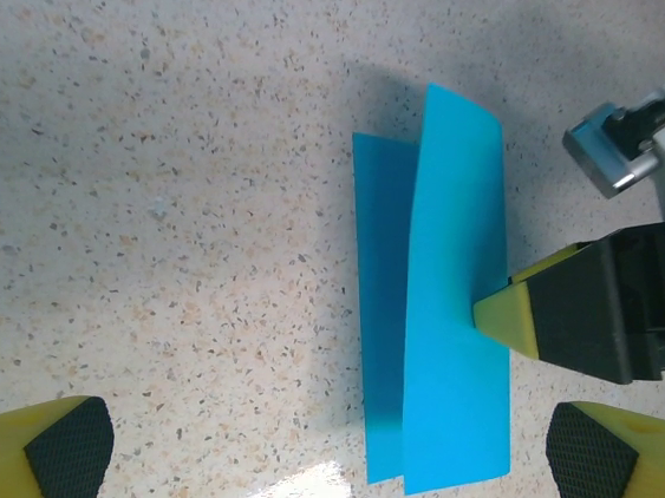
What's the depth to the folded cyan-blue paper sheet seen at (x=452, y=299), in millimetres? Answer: I'd estimate 231 millimetres.
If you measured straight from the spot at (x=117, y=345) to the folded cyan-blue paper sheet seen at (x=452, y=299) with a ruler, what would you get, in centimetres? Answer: Best guess: 15.5 centimetres.
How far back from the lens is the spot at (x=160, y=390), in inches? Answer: I'd say 7.4 inches.
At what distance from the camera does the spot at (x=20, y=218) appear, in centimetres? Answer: About 16.9 centimetres.
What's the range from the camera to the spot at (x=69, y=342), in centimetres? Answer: Approximately 17.2 centimetres.
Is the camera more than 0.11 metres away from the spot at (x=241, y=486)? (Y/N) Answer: Y
